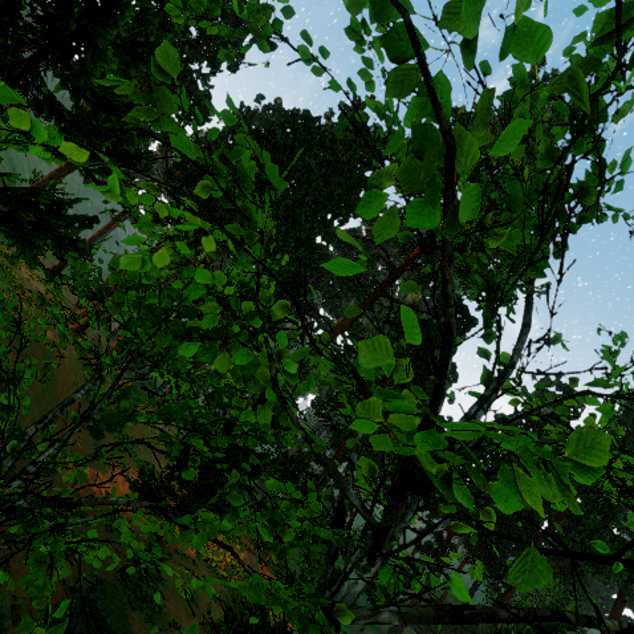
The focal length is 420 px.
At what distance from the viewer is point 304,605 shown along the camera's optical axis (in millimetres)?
3557

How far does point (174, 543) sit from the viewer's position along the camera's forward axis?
576 cm

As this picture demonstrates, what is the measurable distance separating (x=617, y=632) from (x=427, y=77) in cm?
542

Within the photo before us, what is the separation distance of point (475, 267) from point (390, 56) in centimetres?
550

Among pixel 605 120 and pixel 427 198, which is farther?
pixel 605 120

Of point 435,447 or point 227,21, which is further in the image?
point 227,21

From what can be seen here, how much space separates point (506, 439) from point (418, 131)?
2377 millimetres

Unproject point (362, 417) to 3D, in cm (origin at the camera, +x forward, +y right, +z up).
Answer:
(455, 47, -106)

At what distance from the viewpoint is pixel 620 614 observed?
52161mm

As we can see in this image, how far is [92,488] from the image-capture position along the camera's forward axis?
62.3ft

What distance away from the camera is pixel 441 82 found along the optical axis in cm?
320

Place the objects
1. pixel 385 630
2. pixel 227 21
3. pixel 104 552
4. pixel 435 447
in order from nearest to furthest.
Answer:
1. pixel 435 447
2. pixel 104 552
3. pixel 227 21
4. pixel 385 630

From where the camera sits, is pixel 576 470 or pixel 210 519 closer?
pixel 576 470

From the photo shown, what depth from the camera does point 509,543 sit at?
47062 millimetres

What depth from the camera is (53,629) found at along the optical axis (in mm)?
2468

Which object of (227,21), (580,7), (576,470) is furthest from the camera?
(227,21)

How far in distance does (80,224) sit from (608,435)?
1083 cm

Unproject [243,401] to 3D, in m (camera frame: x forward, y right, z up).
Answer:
(5.44, -0.97, -1.09)

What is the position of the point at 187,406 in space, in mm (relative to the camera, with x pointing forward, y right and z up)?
(5191, -1626, -1112)

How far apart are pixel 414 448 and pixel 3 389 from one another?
5614mm

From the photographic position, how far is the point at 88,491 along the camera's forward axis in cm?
1843

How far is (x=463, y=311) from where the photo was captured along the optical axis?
1762 inches

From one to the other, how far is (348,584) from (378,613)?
42 centimetres
